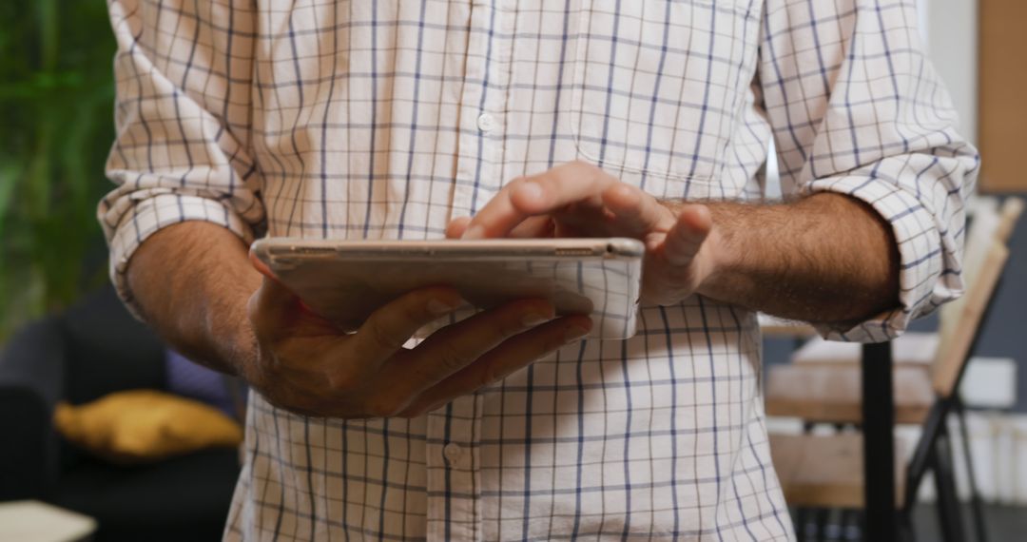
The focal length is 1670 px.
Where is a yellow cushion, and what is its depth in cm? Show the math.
Pixel: (145, 425)
Edge pixels: (53, 423), (241, 429)
Span in the image = √((241 - 53)² + (429 - 423)²) = 188 px
Real span ≈ 40.2 cm
Depth = focal length · real span / span in the image = 1670 · 40.2 / 188 = 357.1 cm
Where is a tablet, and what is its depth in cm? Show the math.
Pixel: (466, 271)
Edge pixels: (251, 249), (639, 280)
Span in the image = √((639 - 251)² + (280 - 249)²) = 389 px
Real span ≈ 21.2 cm
Depth = focal length · real span / span in the image = 1670 · 21.2 / 389 = 91.0 cm
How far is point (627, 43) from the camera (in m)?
1.19
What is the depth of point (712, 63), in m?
1.20
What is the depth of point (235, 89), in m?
1.30
